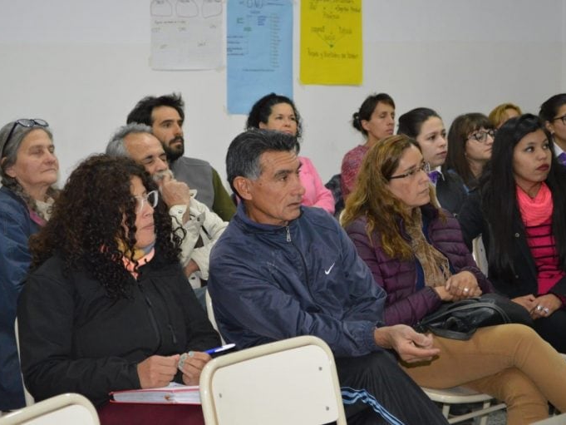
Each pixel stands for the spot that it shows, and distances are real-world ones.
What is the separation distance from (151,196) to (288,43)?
2669 mm

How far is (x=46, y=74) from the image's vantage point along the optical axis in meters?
4.24

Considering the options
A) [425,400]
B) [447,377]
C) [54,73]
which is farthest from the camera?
[54,73]

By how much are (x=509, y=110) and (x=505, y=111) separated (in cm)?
4

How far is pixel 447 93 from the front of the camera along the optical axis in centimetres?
568

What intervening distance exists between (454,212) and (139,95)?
1874 millimetres

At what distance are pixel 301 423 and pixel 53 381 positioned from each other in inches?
27.1

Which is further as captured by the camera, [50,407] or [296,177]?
[296,177]

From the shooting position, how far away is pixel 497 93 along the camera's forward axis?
19.4 ft

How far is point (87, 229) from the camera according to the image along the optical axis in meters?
2.30

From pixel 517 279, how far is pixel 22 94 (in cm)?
268

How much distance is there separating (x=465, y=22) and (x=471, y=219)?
2.59 m

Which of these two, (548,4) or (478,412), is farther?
(548,4)

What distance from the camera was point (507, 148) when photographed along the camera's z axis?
3590mm

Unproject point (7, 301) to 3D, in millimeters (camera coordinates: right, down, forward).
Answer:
(-953, 307, 2714)

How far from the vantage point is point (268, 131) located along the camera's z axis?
270cm

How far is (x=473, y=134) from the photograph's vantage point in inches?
179

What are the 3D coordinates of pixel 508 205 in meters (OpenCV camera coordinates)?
(0.99, -0.03, 3.50)

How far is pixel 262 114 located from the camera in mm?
4378

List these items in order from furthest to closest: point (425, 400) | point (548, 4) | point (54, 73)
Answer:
point (548, 4) > point (54, 73) > point (425, 400)

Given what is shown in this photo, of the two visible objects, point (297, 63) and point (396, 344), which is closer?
point (396, 344)

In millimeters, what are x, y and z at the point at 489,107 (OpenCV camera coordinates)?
(1522, -773, 5867)

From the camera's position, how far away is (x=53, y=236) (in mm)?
2321
